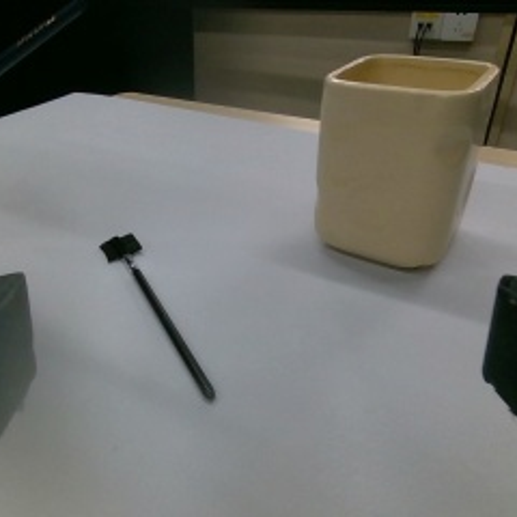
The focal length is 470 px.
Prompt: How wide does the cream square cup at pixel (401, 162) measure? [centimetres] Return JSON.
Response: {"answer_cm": 8.7}

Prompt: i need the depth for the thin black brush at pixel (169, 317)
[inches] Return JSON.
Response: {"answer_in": 10.3}

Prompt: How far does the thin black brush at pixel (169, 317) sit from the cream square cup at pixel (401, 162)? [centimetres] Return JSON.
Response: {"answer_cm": 15.2}

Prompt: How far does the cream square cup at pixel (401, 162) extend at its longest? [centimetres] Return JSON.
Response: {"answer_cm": 13.3}

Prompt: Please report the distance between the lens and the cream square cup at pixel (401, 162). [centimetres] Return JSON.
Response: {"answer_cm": 25.1}

